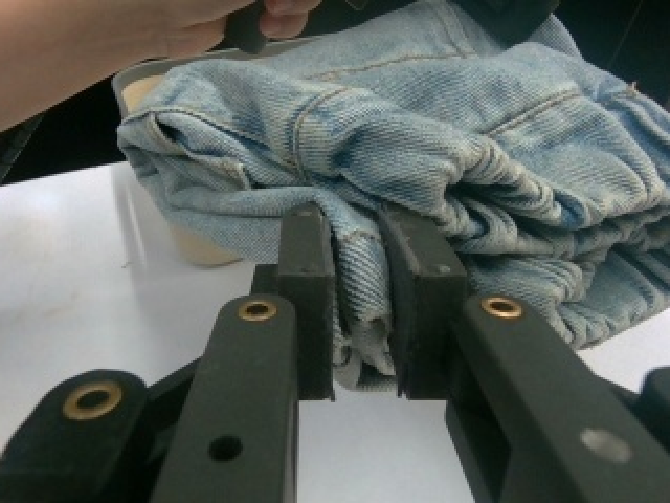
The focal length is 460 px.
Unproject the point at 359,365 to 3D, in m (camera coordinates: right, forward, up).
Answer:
(0.005, 0.104, -0.026)

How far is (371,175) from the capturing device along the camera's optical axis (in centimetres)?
10.3

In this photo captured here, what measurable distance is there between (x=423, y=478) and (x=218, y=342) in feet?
0.65

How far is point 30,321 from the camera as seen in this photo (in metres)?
0.29

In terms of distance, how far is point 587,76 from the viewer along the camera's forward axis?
0.15 meters

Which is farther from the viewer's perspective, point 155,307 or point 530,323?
point 155,307

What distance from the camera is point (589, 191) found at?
0.12 meters

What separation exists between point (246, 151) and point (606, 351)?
0.883 feet

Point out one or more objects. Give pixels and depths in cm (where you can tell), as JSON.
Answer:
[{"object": "cloth", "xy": [463, 147], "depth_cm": 9.7}, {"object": "forearm", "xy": [3, 63]}]

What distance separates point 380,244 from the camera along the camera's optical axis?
0.10m

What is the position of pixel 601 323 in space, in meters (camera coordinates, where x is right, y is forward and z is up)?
(0.081, 0.140, -0.022)

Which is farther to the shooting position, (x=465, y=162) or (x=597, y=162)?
(x=597, y=162)

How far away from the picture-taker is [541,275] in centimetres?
11.8

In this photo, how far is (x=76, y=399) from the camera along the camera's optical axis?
0.06 meters

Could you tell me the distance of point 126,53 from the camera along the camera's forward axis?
0.754ft

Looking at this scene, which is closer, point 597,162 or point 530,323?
point 530,323

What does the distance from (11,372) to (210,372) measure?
0.903 ft
